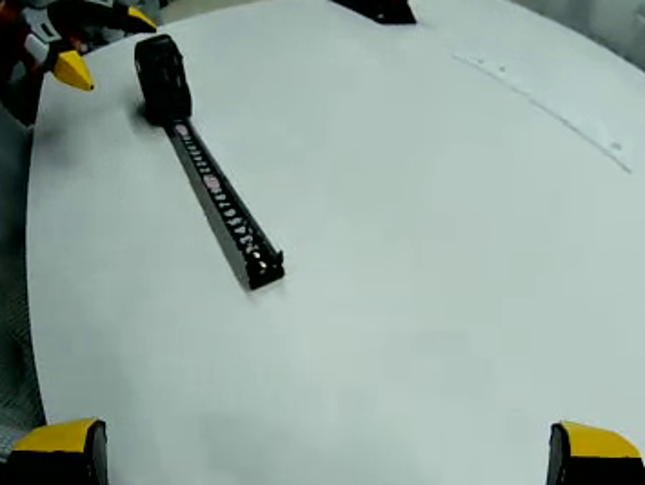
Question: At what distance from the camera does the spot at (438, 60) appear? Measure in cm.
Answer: 43.6 centimetres

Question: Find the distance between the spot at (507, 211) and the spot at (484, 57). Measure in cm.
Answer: 30.6 centimetres

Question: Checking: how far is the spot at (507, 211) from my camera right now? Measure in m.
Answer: 0.271 metres

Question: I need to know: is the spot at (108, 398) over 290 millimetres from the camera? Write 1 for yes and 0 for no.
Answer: 0

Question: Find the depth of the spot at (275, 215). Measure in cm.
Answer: 26.9 centimetres

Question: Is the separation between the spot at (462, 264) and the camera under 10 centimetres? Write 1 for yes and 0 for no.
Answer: 0

